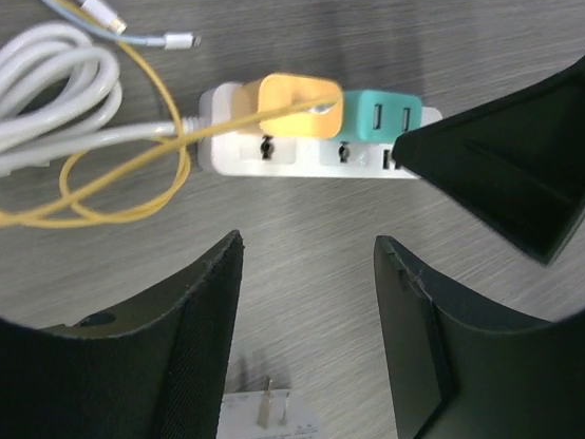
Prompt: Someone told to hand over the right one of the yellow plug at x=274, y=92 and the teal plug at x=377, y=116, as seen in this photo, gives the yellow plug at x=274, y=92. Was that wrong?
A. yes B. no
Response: A

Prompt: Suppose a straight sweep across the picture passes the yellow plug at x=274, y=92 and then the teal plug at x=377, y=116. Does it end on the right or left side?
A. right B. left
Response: A

